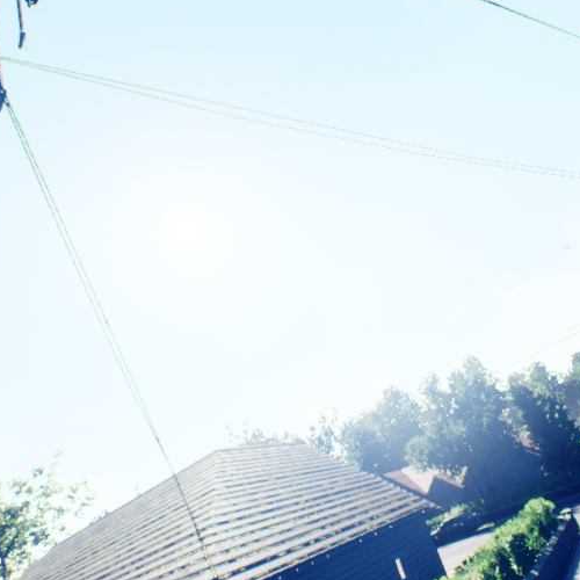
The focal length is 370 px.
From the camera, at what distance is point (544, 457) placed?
117ft

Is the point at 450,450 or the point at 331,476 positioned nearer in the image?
the point at 331,476

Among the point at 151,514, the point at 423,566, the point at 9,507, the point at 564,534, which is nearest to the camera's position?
the point at 423,566

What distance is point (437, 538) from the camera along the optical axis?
3302 centimetres

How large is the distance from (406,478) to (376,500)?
145 feet

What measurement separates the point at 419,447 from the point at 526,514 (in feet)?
84.8

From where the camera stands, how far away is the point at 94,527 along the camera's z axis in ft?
65.5

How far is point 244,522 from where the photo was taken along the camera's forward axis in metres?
10.7

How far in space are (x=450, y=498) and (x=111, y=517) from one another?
40.6m

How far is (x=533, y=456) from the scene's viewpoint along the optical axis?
4023 centimetres

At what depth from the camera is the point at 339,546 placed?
10.7m

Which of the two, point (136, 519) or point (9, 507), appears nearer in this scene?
point (136, 519)

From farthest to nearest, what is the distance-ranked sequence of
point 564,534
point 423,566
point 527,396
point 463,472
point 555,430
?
point 463,472 > point 527,396 > point 555,430 > point 564,534 > point 423,566

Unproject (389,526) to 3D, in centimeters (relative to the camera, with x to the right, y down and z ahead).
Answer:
(341, 783, 1271)

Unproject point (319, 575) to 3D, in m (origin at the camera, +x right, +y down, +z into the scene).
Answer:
(0.84, 7.27, 9.97)

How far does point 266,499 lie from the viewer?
1241 cm

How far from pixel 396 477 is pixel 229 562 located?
49711 millimetres

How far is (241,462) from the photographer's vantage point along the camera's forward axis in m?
15.2

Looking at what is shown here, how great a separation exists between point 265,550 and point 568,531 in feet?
53.4

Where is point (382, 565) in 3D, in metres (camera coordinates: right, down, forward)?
(2.91, 8.38, 11.75)

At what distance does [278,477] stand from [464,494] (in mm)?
41114

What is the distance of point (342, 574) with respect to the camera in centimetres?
1050

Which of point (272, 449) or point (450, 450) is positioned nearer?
point (272, 449)
